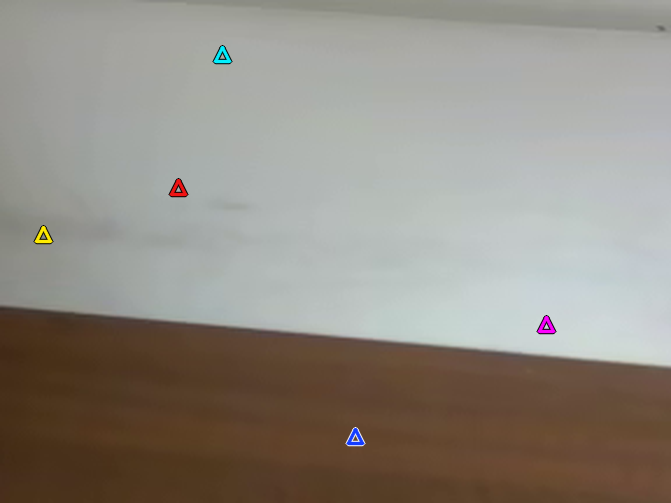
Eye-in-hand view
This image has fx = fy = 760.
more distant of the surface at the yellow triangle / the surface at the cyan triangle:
the surface at the yellow triangle
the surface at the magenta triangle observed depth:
779 millimetres
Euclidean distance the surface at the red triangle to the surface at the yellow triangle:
154 millimetres
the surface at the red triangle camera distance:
655 millimetres
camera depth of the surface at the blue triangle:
719 millimetres
